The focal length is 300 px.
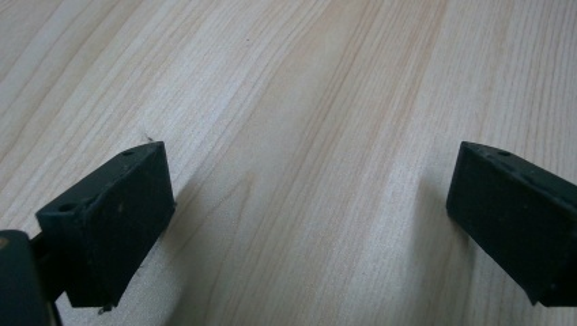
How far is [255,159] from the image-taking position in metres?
0.103

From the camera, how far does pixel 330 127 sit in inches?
4.26

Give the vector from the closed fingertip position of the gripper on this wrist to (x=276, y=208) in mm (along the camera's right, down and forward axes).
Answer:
(-14, 13, -15)

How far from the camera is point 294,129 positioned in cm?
10.8

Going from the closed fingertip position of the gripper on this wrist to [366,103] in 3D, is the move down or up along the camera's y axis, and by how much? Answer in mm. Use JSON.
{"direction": "up", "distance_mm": 25}

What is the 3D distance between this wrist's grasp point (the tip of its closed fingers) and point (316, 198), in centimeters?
1.7

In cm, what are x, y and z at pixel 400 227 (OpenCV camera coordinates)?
(3.6, 2.1, 9.5)

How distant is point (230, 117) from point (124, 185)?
0.168 feet

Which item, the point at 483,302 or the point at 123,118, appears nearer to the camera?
the point at 483,302

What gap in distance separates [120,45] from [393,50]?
0.373 feet

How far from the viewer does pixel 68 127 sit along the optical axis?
10.7 cm

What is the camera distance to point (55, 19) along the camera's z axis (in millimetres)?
127

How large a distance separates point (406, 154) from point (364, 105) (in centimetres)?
2.4

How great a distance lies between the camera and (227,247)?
92 mm

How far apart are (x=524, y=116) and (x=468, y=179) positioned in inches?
2.33

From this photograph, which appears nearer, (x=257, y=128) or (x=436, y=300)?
(x=436, y=300)

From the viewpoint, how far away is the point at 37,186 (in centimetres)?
9.8

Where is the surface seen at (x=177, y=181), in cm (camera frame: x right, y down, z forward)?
(-3.8, 0.6, 10.0)

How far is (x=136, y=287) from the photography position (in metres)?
0.087

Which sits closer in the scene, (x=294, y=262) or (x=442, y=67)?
(x=294, y=262)

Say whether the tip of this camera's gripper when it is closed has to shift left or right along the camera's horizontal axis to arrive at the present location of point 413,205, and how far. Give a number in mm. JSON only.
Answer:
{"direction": "right", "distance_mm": 31}

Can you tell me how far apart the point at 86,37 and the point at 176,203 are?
8.6 cm

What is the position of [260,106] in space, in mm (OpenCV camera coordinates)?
(-11, -21, 111)

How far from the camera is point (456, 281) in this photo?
0.089 meters

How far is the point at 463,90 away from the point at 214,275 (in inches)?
4.47
